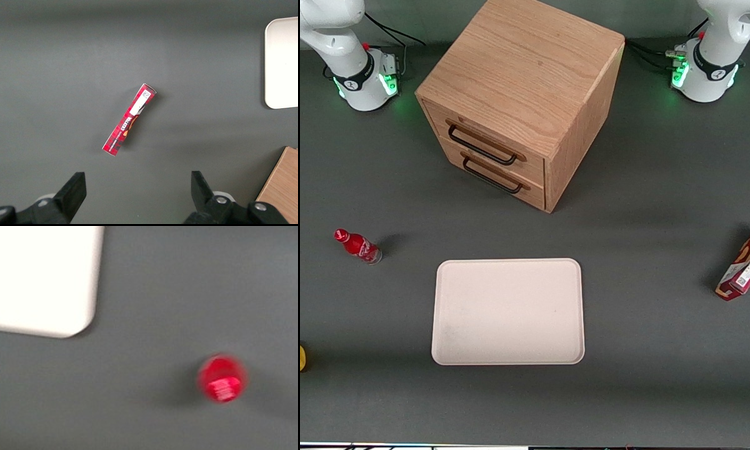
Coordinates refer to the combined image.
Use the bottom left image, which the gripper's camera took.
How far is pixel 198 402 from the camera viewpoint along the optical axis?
0.614 m

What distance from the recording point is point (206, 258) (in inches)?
23.87

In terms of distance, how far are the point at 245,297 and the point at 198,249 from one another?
0.092 meters

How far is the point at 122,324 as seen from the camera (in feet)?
2.056

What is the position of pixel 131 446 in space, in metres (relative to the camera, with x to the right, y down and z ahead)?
(-0.025, 0.156, 0.630)

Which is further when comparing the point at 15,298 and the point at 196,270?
the point at 15,298

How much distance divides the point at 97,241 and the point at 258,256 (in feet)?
0.733

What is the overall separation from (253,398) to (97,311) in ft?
0.820

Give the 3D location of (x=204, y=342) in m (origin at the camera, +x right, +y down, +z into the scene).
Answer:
(0.078, 0.007, 0.610)

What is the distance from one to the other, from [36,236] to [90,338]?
157 millimetres

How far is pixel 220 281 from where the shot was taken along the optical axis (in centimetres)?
60.4

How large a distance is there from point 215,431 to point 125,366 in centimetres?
15.7

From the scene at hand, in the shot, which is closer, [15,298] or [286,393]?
[286,393]

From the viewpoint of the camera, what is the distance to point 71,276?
0.634 metres

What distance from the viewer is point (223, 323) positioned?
1.986 ft

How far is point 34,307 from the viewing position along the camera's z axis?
64.4cm

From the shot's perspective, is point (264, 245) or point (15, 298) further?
point (15, 298)

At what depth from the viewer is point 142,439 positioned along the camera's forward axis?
627mm

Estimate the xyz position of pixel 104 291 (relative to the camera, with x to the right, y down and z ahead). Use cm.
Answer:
(-6.1, -6.4, 62.9)

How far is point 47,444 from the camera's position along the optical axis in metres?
0.650

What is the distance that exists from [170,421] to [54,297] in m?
0.238
